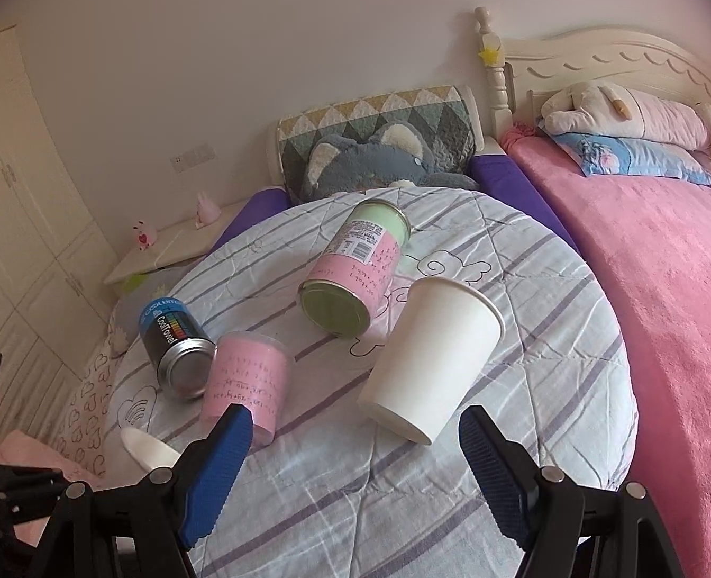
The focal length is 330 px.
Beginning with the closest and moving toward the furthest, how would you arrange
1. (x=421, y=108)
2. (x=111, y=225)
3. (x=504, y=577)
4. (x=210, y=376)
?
(x=504, y=577) → (x=210, y=376) → (x=421, y=108) → (x=111, y=225)

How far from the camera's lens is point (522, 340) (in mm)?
229

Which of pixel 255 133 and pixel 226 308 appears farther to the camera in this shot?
pixel 255 133

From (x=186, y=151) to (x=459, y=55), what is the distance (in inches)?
48.88

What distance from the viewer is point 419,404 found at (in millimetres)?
163

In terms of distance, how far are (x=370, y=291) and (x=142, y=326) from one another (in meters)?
0.242

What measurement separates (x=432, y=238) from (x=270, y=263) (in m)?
0.207

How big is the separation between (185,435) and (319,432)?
0.418 ft

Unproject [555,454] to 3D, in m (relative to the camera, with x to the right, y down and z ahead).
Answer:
(0.125, 0.098, 0.154)

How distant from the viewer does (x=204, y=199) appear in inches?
52.09

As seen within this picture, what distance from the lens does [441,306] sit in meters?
0.191

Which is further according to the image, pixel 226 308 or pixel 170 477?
pixel 226 308

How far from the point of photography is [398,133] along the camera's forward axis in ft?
3.032

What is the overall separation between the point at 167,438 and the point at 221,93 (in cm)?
137.1

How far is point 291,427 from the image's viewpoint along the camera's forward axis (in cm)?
22.5

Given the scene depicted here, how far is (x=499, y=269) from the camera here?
30.1 cm

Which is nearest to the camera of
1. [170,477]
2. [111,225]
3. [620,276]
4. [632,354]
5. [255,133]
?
[170,477]

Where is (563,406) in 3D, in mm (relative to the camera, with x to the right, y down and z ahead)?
(140, 74, 177)

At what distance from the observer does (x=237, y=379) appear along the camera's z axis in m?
0.209

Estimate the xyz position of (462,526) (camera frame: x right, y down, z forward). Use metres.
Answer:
(0.061, 0.130, 0.139)

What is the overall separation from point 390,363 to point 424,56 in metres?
1.220

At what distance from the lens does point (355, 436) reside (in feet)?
0.679

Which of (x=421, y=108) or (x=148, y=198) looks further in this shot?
(x=148, y=198)
